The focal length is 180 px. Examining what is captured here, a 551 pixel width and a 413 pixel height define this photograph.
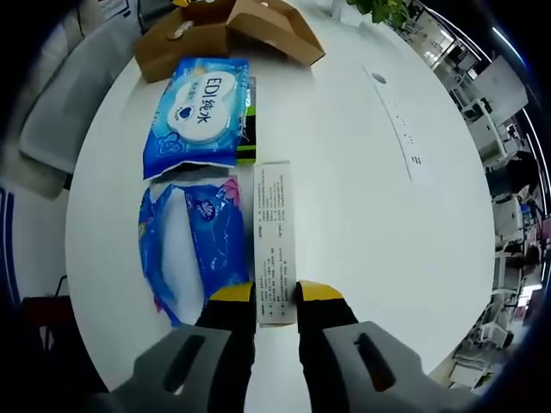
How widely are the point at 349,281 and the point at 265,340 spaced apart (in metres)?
0.114

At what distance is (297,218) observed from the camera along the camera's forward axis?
189mm

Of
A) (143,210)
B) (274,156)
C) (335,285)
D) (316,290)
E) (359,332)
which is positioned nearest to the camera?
(359,332)

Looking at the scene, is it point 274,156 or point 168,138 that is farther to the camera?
point 274,156

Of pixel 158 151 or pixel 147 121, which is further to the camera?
pixel 147 121

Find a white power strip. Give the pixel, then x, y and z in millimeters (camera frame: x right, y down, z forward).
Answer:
(398, 129), at (217, -132, 251)

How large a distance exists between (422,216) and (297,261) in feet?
0.700

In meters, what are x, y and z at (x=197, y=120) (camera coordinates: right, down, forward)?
(-0.081, -0.086, 0.161)

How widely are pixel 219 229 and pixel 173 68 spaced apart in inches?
11.06

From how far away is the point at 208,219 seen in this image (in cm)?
12.5

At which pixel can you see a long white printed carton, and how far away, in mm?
(274, 232), 122 mm

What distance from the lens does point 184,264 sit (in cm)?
10.9

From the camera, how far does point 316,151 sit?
0.693 feet

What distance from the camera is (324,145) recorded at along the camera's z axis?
8.48 inches

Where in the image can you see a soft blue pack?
(186,250)

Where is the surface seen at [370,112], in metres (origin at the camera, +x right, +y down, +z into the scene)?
(0.159, -0.154, 0.248)

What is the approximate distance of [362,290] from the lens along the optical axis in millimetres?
179

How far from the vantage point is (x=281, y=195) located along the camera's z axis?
12.6 centimetres

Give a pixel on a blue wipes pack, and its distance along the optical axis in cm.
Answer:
(200, 113), 16.3 cm

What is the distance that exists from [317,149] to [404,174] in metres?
0.149

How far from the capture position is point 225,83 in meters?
0.176
